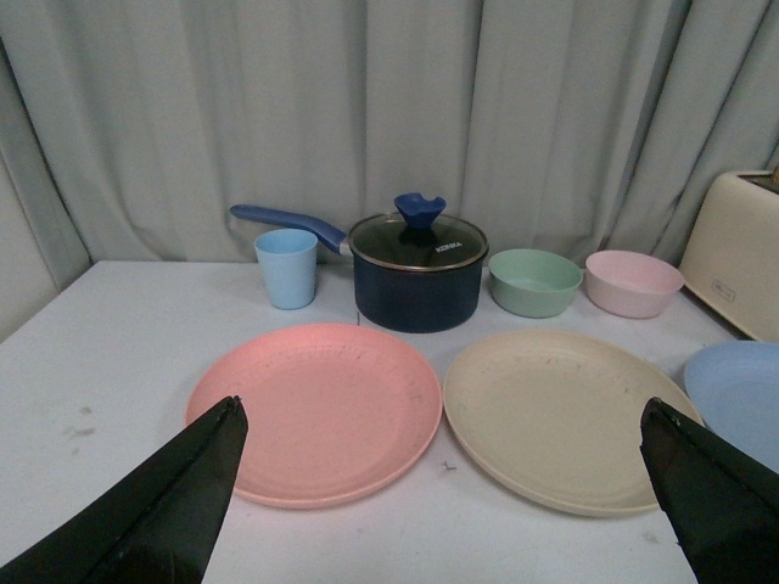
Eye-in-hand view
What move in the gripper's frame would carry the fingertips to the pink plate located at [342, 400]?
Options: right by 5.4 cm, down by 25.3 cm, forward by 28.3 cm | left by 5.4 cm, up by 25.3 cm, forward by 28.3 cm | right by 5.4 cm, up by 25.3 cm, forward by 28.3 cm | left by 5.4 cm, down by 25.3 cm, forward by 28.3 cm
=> left by 5.4 cm, down by 25.3 cm, forward by 28.3 cm
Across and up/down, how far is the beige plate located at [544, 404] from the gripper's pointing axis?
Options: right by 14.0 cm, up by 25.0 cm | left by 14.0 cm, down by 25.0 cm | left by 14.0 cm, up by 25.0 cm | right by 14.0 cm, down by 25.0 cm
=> right by 14.0 cm, down by 25.0 cm
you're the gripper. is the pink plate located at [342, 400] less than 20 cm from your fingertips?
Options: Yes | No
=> No
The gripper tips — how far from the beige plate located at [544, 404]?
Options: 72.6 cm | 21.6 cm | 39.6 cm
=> 39.6 cm
